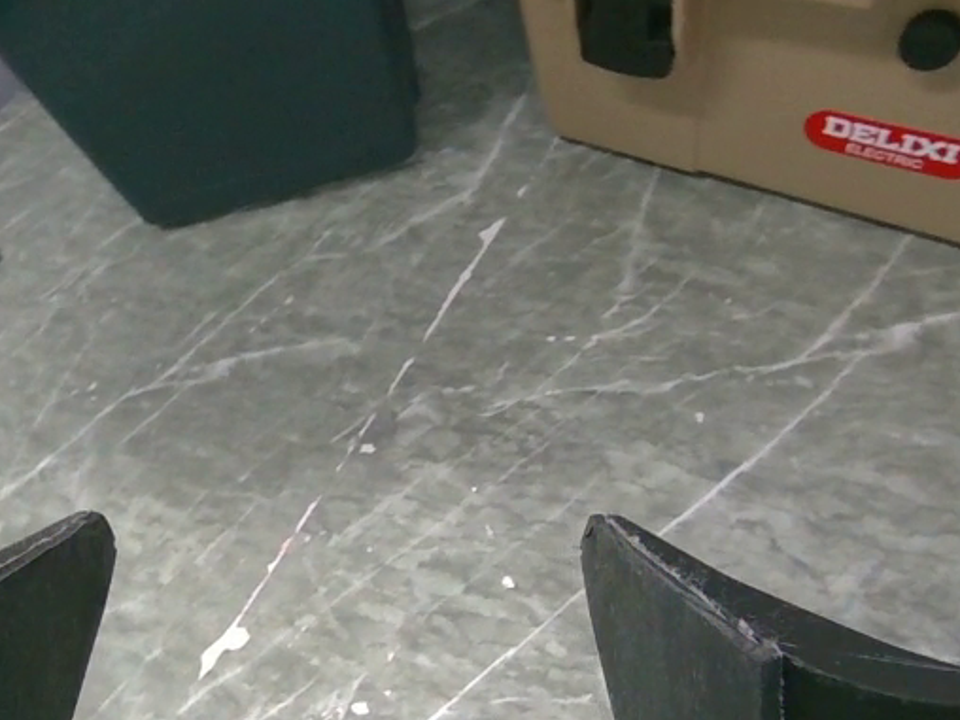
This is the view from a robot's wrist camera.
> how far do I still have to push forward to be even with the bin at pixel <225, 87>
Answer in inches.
15.2
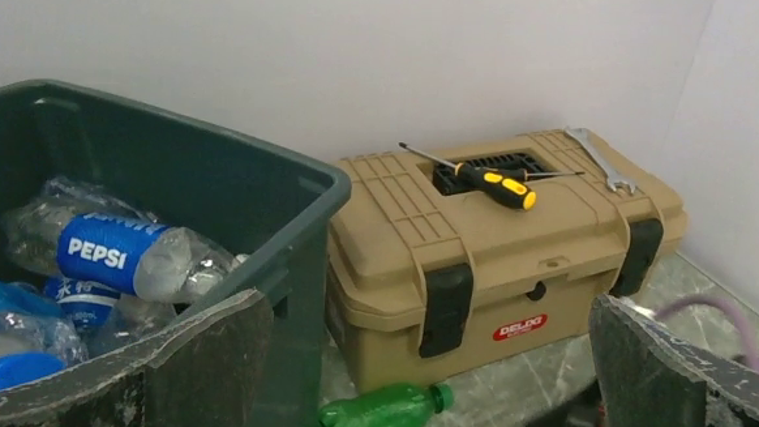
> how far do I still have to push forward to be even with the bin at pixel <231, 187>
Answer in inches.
8.9
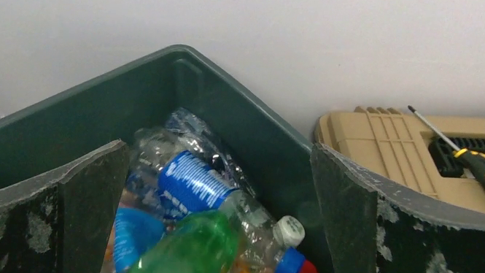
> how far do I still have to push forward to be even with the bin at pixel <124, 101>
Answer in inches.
5.9
